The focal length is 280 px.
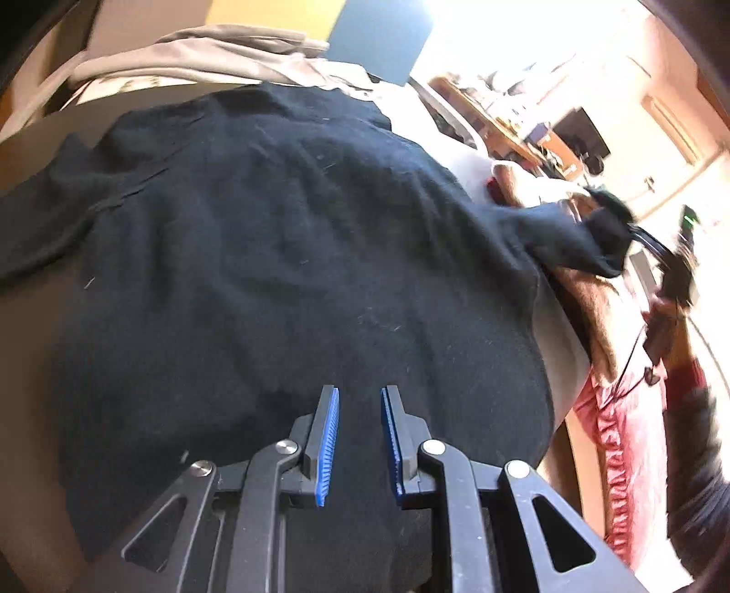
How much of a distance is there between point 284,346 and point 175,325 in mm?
62

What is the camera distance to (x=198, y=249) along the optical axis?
14.6 centimetres

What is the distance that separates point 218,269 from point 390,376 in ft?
0.399

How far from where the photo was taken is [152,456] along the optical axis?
96mm

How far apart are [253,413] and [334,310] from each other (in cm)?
7.7

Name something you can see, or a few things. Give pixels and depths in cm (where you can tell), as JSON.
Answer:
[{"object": "pink ruffled cloth", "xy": [616, 438]}, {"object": "grey garment", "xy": [201, 55]}, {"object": "black knit sweater", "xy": [283, 256], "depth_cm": 17.2}, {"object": "dark table", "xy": [28, 329]}]

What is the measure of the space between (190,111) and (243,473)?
0.316 meters

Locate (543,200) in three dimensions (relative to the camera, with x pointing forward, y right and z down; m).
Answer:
(0.383, 0.320, -0.204)

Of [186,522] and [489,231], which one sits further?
[489,231]

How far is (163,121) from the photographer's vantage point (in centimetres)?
17.0

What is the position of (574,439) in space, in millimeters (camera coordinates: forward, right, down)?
(881, 946, 540)

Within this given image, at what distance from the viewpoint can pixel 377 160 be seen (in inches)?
9.31

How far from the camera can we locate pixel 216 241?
0.155 metres

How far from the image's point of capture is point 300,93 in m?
0.292

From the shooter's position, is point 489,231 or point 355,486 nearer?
point 355,486

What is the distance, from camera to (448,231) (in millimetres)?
237

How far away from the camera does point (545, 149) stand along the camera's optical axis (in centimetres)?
136.8

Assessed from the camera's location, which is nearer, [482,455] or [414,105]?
[482,455]
